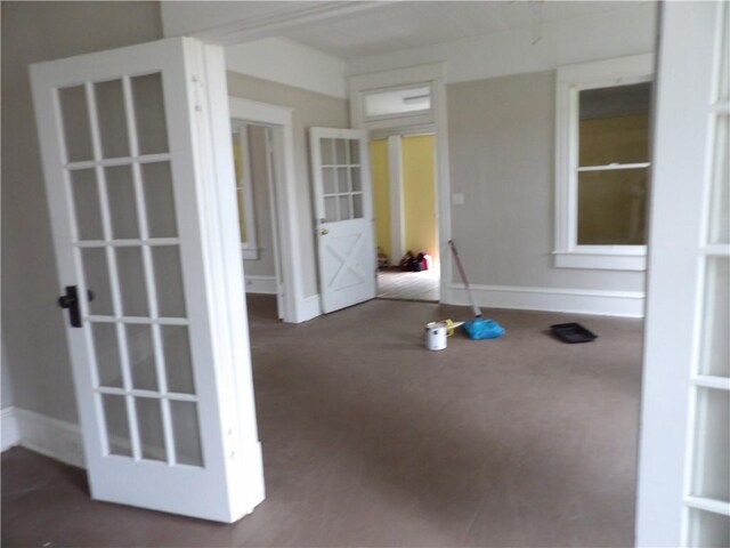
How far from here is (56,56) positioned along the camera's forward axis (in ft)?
7.52

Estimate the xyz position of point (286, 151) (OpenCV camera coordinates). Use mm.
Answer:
(-795, -1247, 5254)

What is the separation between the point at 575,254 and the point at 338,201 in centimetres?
265

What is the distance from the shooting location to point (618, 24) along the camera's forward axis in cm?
472

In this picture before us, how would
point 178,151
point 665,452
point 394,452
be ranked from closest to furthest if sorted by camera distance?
1. point 665,452
2. point 178,151
3. point 394,452

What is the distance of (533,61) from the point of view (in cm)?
513

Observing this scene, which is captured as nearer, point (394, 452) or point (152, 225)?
point (152, 225)

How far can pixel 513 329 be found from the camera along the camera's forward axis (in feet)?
16.0

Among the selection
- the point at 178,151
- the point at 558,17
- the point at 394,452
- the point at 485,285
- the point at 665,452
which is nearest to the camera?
the point at 665,452

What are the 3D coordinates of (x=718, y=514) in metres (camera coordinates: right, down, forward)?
(0.90, 0.61, 1.32)

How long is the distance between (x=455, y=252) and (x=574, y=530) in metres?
3.86

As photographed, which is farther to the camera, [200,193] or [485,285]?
[485,285]

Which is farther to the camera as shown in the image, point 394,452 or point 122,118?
point 394,452

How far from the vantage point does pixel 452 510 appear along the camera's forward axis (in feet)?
7.20

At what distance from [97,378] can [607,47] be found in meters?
4.97

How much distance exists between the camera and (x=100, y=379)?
7.59 ft

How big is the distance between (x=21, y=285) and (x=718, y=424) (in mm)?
3079

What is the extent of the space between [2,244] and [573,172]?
4.73 m

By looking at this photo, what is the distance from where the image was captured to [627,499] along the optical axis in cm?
221

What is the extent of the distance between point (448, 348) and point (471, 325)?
0.45 m

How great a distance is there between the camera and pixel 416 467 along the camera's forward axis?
2.55m

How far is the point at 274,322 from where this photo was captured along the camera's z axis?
18.1ft

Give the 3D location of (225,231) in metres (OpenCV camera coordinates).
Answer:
(-0.55, -0.17, 2.05)
